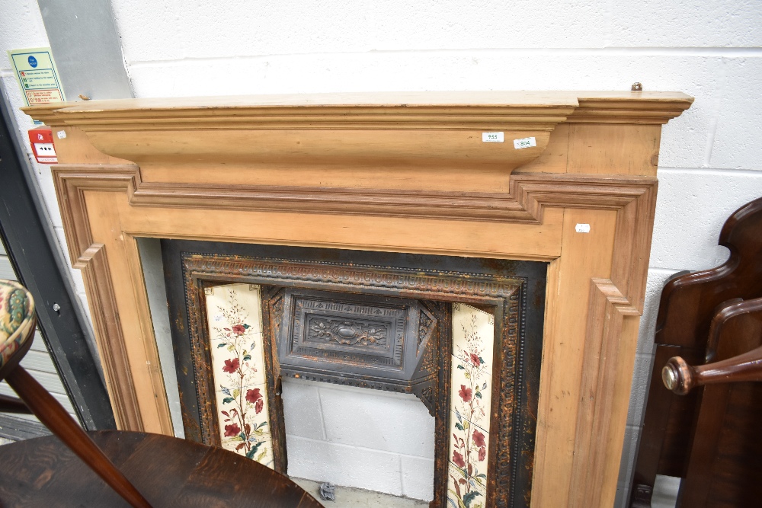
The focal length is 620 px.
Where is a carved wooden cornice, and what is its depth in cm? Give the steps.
Position in the image: (344, 128)
Edges: (24, 110), (687, 105)
Apparent span = √((687 − 24)² + (110 − 105)²) = 663 px
True span ≈ 133.5 cm
Distance = focal length × true span / apparent span = 620 × 133.5 / 663 = 124.8 cm
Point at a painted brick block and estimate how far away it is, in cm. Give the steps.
Position in the image: (344, 464)
Edges: (289, 452), (400, 477)
Apparent span = √((400 − 289)² + (477 − 452)²) = 114 px
True span ≈ 35.0 cm
Distance = focal length × true span / apparent span = 620 × 35.0 / 114 = 190.4 cm
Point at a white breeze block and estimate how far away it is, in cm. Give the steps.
Position in the image: (377, 420)
Edges: (322, 404), (433, 435)
Apparent span = √((433 − 322)² + (435 − 404)²) = 115 px
True span ≈ 33.2 cm
Distance = focal length × true span / apparent span = 620 × 33.2 / 115 = 179.0 cm
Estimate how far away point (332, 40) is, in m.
1.371
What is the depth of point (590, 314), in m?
1.291
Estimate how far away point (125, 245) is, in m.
1.535
